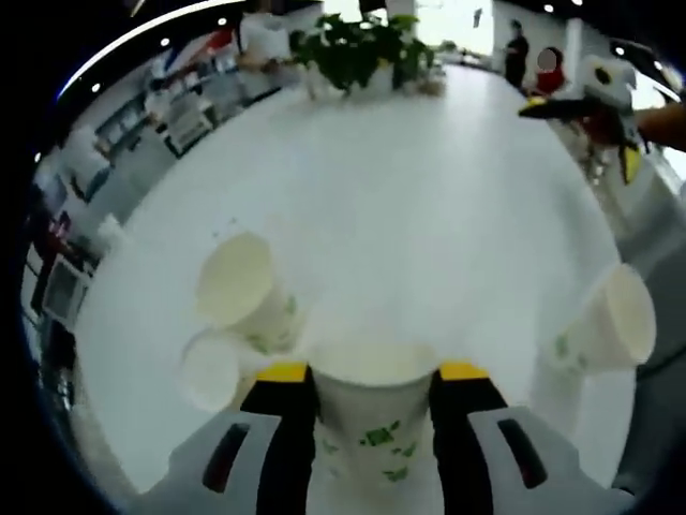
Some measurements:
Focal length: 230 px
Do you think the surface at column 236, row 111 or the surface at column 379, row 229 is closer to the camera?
the surface at column 379, row 229

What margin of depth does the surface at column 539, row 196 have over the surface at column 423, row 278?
5.5 centimetres

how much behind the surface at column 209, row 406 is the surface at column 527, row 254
13.0 centimetres

